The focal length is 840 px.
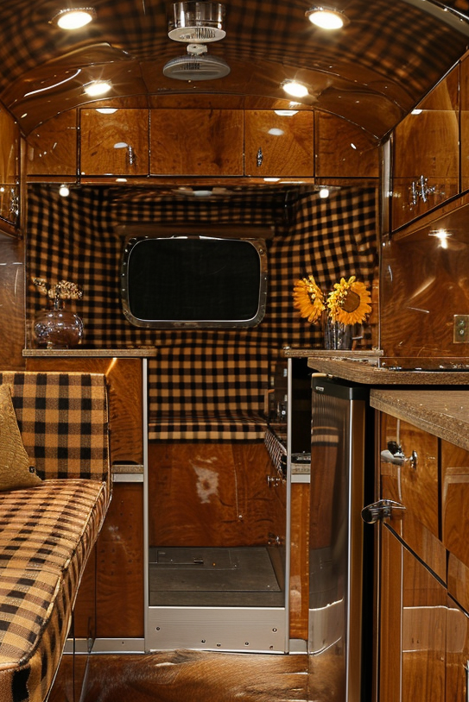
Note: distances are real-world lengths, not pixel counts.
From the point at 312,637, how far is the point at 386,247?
1951 millimetres

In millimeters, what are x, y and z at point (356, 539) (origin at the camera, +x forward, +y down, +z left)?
(2159, 474, -307)

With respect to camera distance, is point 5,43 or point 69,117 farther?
point 69,117

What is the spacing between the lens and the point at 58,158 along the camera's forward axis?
3832mm

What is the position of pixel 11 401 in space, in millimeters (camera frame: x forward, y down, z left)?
(2848, 171, 762)

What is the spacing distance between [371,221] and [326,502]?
2.02 meters

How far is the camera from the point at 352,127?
3.94 m

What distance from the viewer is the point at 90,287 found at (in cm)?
447

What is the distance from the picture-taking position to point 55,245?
4.14 meters

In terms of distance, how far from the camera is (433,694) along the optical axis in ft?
5.20

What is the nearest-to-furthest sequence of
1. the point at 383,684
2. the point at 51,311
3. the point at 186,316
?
the point at 383,684 < the point at 51,311 < the point at 186,316

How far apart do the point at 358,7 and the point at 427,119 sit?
60cm

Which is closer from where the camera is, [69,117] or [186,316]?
[69,117]

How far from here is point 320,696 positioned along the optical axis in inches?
99.6

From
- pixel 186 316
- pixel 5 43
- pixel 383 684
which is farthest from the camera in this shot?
pixel 186 316

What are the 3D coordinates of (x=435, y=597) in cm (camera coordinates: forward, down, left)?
(159, 45, -37)

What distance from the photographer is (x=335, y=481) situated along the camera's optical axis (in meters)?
2.30

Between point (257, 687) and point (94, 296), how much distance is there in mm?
2278

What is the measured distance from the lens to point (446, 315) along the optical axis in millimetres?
3765

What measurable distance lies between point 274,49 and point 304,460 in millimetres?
1594

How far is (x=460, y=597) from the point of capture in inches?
56.7

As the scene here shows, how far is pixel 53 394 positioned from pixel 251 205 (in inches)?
77.9

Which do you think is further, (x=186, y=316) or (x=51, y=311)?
(x=186, y=316)
